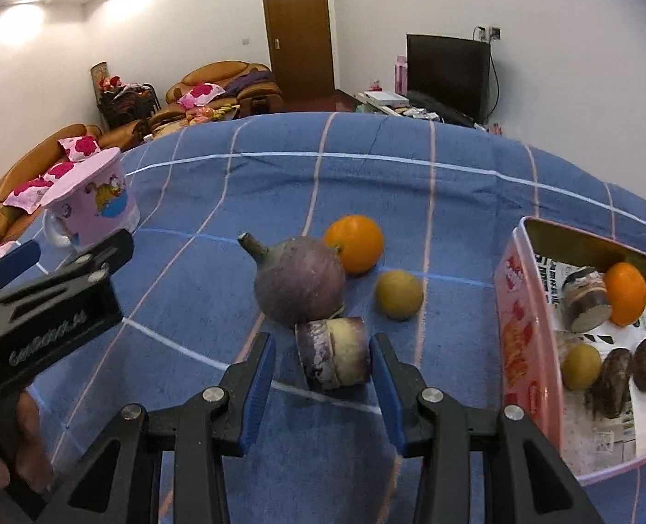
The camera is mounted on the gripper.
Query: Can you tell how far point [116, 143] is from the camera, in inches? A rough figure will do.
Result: 87 in.
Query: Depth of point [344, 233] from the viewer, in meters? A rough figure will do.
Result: 0.17 m.
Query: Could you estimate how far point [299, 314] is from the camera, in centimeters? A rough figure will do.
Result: 13 cm.
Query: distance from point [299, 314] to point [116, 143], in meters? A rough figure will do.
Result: 3.27 m.
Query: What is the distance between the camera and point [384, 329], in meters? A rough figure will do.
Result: 0.15 m.
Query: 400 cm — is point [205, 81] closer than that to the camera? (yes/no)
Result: Yes.
